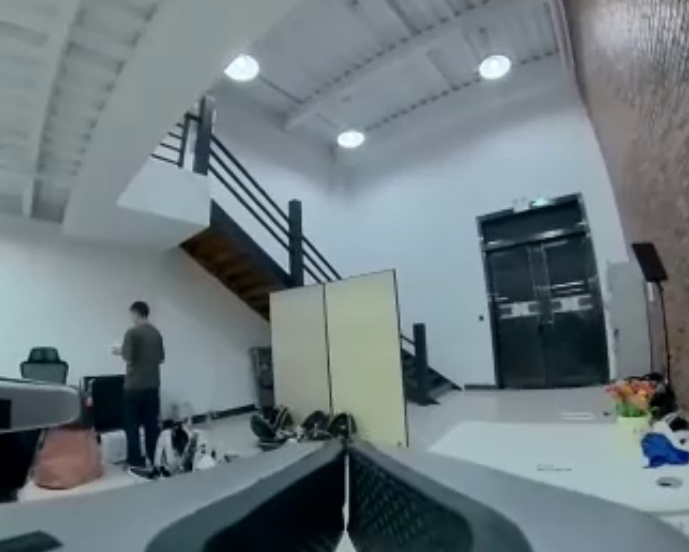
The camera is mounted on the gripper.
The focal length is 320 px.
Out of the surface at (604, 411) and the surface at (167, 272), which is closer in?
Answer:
The surface at (604, 411)
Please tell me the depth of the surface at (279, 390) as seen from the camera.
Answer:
3.89 m
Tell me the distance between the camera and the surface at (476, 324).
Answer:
5.68 m
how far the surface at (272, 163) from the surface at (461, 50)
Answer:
4.15 m
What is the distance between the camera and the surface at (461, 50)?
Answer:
5.04 m
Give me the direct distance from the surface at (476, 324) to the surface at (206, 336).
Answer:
4.67 m
